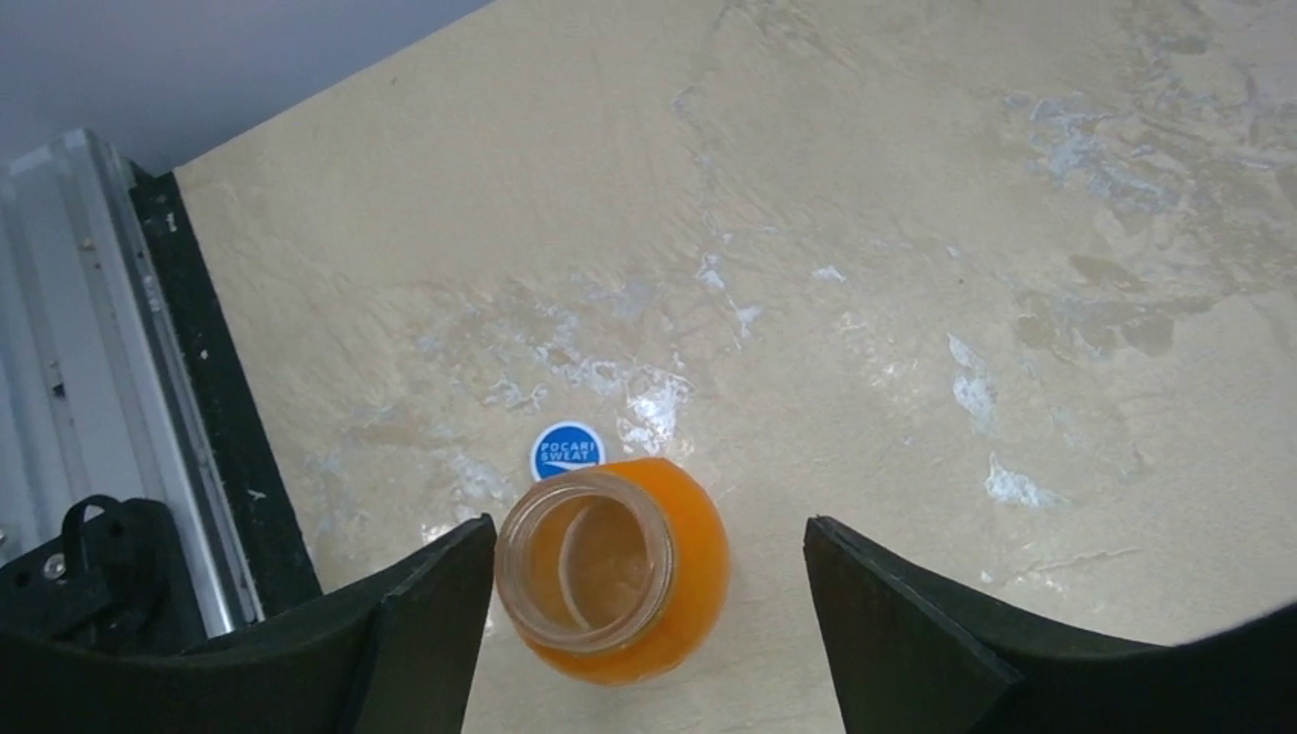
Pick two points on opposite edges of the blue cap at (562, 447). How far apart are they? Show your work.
True size: about 2.7 cm
Opposite edges: (531, 456), (599, 438)
Size in the image = sqrt((599 - 531)^2 + (456 - 438)^2) = 70 px
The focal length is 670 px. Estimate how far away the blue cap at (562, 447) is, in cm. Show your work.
Depth = focal length * true size / size in the image = 670 * 2.7 / 70 = 25.8 cm
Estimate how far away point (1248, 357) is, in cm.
24.7
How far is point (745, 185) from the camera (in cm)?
29.1
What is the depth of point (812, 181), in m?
0.288
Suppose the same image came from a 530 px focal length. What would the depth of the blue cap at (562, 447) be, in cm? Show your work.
Depth = focal length * true size / size in the image = 530 * 2.7 / 70 = 20.4 cm
